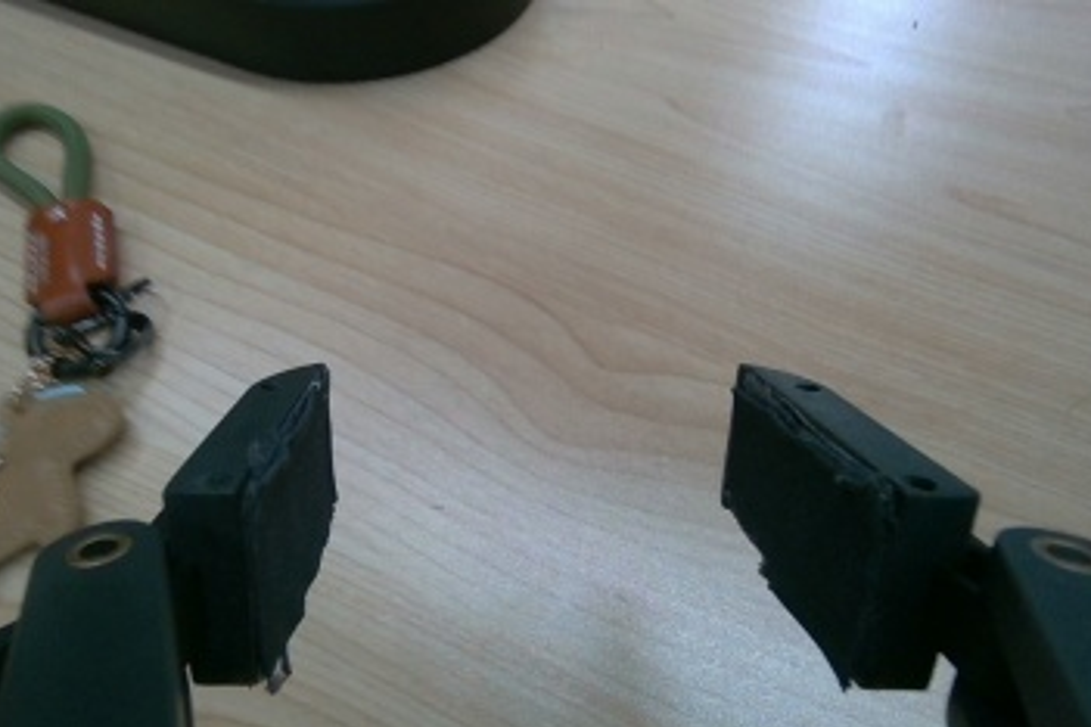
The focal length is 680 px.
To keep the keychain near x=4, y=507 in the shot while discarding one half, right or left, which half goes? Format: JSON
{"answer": "right"}
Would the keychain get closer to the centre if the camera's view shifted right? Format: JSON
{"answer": "no"}
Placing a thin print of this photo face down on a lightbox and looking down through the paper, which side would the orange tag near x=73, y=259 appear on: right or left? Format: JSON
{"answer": "right"}
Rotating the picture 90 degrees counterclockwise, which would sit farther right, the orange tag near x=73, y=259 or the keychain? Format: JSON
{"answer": "the keychain"}
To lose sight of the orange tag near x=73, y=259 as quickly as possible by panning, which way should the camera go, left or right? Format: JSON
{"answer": "right"}
